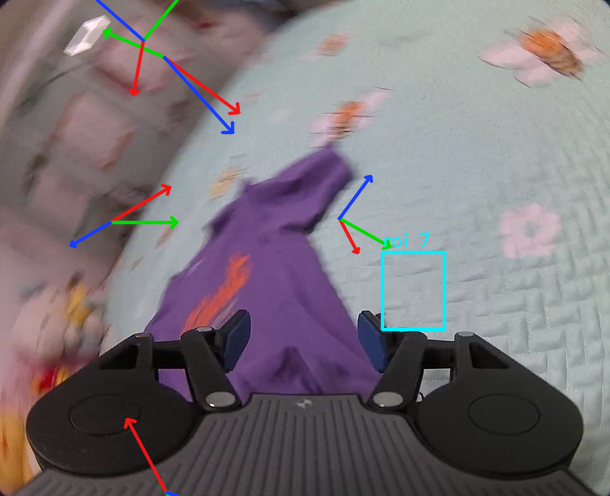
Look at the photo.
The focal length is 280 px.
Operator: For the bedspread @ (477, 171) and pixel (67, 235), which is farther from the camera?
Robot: Pixel (67, 235)
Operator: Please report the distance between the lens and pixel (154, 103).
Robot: Around 169.9 centimetres
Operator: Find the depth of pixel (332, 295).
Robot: Around 26.9 centimetres
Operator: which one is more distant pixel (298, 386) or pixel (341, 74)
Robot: Pixel (341, 74)
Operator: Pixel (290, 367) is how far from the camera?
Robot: Around 25.9 centimetres
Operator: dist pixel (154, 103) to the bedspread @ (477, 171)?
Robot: Around 223.9 centimetres
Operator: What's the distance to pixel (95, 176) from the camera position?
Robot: Around 174.2 centimetres
